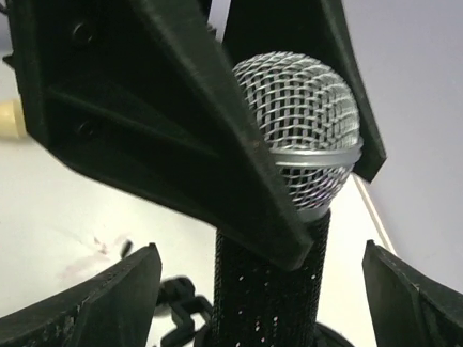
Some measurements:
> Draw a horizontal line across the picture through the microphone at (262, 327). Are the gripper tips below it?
no
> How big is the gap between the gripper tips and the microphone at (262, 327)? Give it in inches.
1.0 inches
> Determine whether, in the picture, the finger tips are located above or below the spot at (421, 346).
above
